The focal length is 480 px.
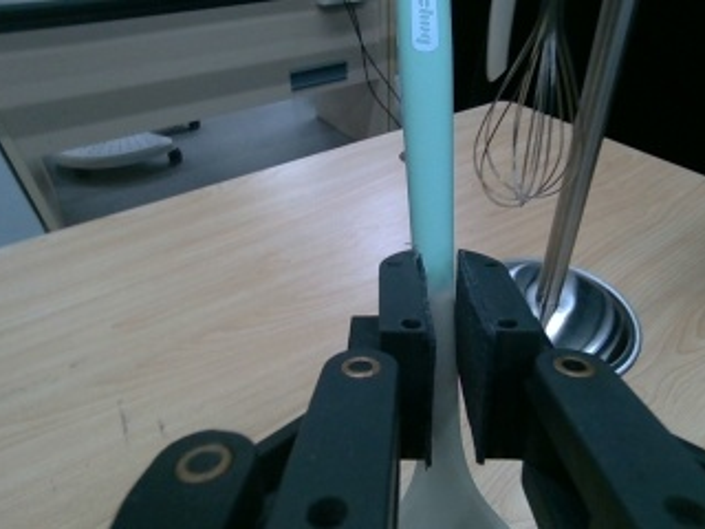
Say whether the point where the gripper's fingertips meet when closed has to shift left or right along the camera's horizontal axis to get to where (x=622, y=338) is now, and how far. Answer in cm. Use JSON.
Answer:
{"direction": "right", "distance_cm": 18.9}

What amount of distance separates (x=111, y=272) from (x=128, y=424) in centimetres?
18.2

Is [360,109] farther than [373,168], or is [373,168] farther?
[360,109]

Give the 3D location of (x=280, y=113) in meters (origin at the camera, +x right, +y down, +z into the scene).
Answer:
(-0.337, -0.722, 2.320)

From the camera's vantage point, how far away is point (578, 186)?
29.9 centimetres

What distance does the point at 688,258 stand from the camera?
1.396 feet

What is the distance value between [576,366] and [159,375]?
34.2 cm

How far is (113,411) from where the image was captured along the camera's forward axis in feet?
1.107

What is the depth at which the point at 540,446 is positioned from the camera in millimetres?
71

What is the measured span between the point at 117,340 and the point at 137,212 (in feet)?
0.654

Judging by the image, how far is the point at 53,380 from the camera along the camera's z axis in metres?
0.362

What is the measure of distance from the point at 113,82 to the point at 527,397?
4.920ft

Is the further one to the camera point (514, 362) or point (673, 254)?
point (673, 254)

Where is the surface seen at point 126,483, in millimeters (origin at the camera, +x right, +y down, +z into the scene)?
(-134, 131, 295)

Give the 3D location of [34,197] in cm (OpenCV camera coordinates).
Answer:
(-85.5, -18.1, 135.1)

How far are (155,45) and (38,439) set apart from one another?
4.148 feet

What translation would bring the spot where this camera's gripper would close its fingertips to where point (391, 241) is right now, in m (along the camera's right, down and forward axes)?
(0.021, -0.030, 0.360)

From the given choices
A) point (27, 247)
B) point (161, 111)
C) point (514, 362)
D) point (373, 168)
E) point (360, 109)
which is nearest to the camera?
point (514, 362)

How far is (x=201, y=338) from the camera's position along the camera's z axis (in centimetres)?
38.6

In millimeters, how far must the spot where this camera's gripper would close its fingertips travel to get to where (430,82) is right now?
48

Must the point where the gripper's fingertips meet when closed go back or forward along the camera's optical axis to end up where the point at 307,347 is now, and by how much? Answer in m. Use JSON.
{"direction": "forward", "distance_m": 0.258}

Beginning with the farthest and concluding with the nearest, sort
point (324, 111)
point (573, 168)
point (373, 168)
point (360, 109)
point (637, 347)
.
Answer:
1. point (324, 111)
2. point (360, 109)
3. point (373, 168)
4. point (637, 347)
5. point (573, 168)

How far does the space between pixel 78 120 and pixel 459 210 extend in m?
1.218

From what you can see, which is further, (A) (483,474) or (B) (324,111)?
(B) (324,111)

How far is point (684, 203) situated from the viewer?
499 mm

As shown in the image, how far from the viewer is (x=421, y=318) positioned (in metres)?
0.080

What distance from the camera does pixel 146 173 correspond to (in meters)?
1.897
